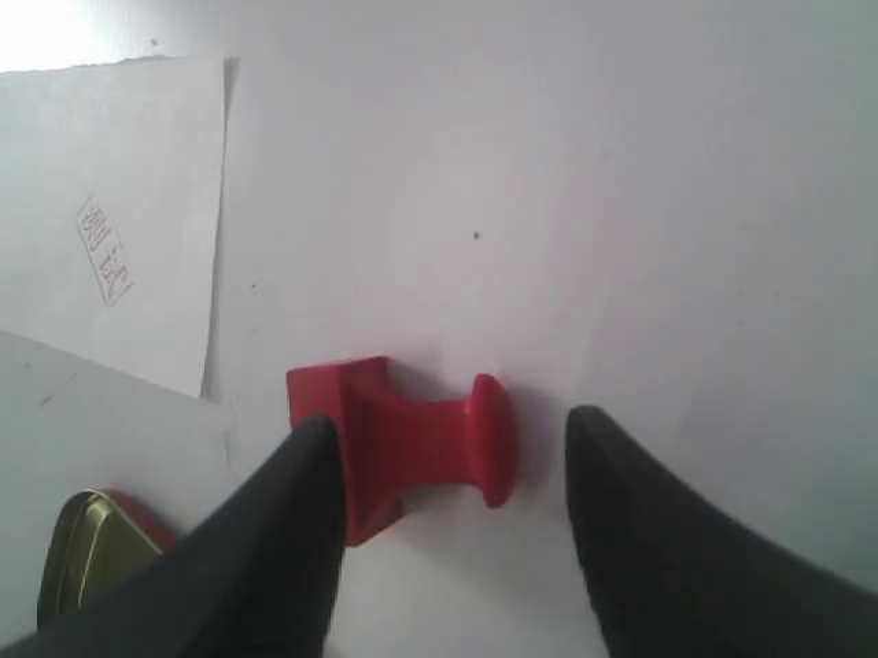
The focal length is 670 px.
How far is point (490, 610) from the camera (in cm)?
15.5
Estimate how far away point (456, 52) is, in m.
0.160
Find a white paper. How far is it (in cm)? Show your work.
Location: (111, 150)
Edges: (112, 65), (112, 368)
Apparent size = 368 - 65 = 303 px
Physical size: about 10.5 cm
Depth = focal length * physical size / apparent size = 670 * 10.5 / 303 = 23.2 cm
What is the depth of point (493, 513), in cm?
15.4
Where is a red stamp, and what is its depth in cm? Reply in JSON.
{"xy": [102, 240], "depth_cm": 23.9}
